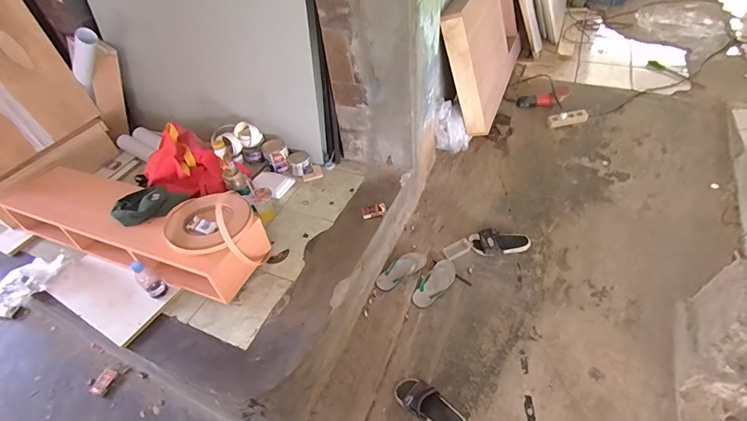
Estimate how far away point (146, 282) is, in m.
1.20
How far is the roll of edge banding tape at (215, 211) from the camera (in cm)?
126.9
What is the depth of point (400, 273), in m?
1.61
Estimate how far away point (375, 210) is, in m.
1.48
